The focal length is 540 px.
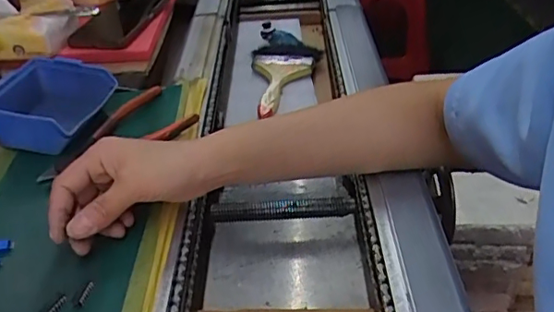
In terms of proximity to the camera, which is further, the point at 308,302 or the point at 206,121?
the point at 206,121

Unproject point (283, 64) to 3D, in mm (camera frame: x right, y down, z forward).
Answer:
(9, -143, 834)

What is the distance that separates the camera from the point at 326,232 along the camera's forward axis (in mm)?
573

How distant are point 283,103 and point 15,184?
401mm

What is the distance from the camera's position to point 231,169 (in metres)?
0.418

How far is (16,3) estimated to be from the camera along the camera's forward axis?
68.2 cm

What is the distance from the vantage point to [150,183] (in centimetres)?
38.5

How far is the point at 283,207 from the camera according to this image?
1.788 ft

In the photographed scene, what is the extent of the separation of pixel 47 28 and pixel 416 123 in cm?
47.4

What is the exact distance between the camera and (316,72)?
32.98 inches

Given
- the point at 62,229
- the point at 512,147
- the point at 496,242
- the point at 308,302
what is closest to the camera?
the point at 512,147

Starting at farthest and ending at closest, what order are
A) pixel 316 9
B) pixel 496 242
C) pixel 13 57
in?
pixel 316 9 > pixel 496 242 > pixel 13 57

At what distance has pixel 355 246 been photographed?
21.70 inches

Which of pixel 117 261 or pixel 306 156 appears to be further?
pixel 306 156

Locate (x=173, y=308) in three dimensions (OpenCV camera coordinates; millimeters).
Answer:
(-72, 105, 370)

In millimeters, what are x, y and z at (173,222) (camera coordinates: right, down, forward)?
(-82, 52, 425)

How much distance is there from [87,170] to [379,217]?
22.5cm

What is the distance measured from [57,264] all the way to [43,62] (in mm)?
272

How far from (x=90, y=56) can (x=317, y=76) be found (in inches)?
13.50

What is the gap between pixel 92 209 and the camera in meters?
0.381

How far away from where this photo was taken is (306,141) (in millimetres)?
428

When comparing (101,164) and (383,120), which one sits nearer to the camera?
(101,164)

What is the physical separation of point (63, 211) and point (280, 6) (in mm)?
760
